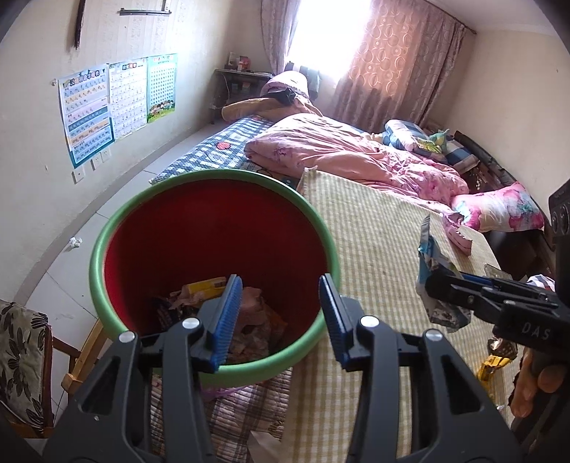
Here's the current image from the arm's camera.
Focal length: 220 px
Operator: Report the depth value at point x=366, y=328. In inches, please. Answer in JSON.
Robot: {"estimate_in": 2.9}
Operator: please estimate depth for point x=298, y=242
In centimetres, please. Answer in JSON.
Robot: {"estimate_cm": 27.3}
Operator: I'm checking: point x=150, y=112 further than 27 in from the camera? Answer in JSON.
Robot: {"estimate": true}
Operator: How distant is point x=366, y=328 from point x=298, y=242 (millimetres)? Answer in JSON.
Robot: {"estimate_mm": 201}
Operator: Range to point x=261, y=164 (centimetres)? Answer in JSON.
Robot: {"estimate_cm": 103.2}
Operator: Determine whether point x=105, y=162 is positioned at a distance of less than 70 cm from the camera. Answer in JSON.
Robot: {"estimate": false}
